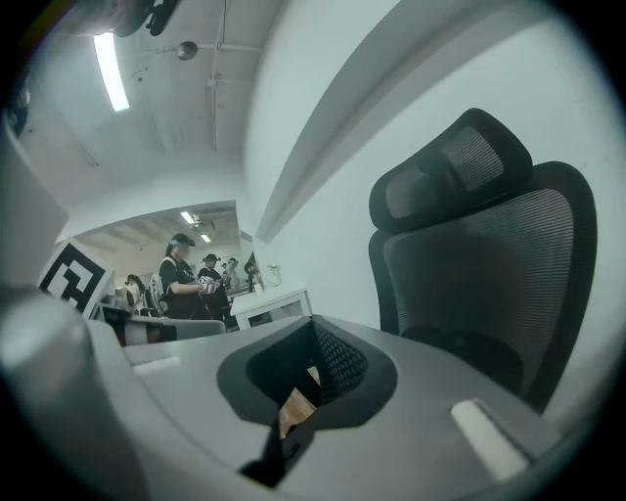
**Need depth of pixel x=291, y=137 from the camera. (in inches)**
22.5 in

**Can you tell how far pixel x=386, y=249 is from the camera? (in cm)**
41.6 cm

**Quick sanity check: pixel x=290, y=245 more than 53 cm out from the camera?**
Yes

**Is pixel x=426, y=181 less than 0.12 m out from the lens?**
No

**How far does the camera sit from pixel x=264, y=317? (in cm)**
194.0 cm

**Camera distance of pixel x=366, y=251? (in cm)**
56.8 cm

